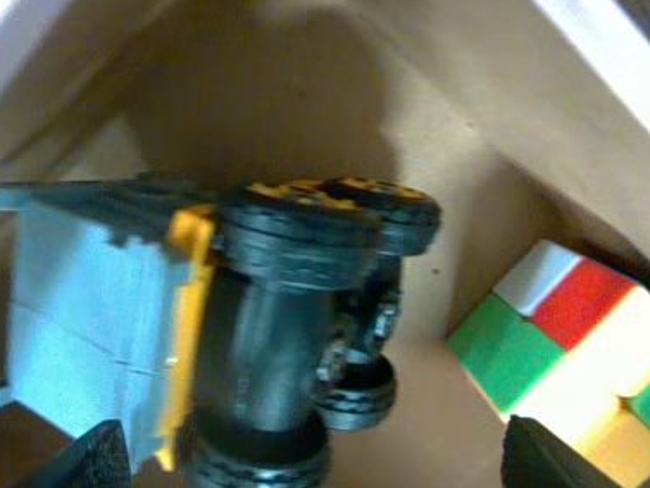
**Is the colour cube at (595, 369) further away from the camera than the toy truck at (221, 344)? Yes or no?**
Yes

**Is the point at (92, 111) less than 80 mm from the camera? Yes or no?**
No

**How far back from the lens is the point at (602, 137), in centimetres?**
Roughly 10.4 cm.

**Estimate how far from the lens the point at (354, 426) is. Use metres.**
Around 0.148 m.

